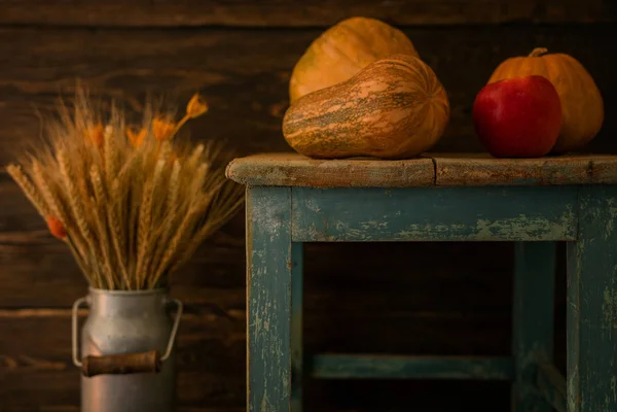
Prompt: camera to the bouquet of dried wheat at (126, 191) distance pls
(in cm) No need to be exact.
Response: Depth: 104 cm.

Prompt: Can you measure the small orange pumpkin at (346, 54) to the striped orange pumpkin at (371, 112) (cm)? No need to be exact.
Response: Roughly 15 cm in a straight line.

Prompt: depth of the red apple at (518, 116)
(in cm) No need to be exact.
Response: I'd estimate 94 cm.

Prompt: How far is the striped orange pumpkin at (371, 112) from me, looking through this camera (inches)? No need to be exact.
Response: Roughly 36 in from the viewpoint.

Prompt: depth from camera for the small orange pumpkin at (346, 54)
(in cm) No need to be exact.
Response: Approximately 106 cm.

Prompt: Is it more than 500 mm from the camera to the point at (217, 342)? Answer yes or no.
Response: Yes

